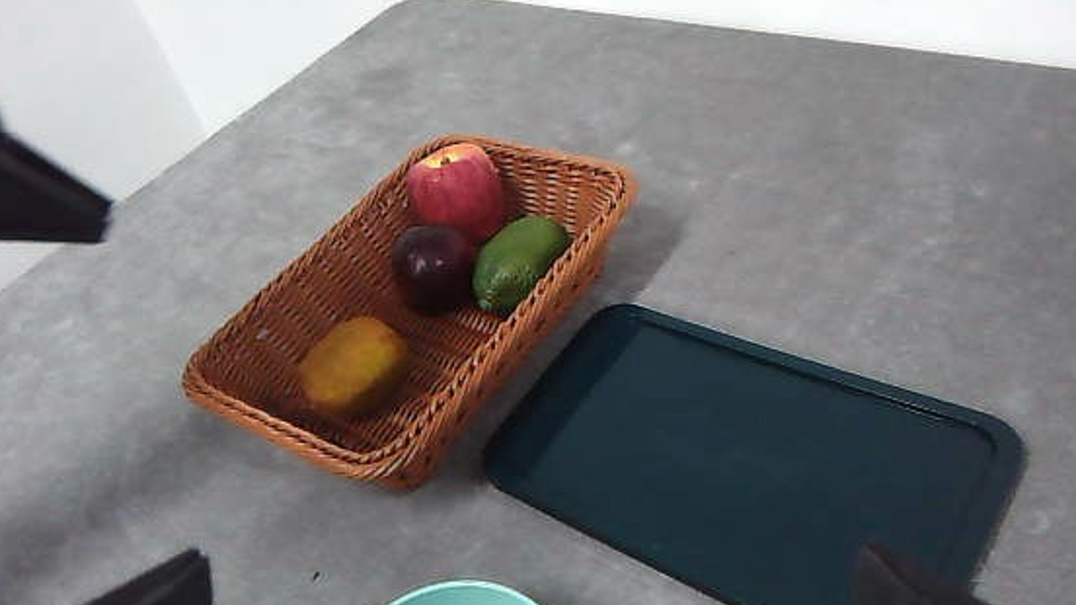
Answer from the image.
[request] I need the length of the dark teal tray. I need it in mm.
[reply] 266
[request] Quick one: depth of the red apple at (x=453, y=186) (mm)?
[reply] 614
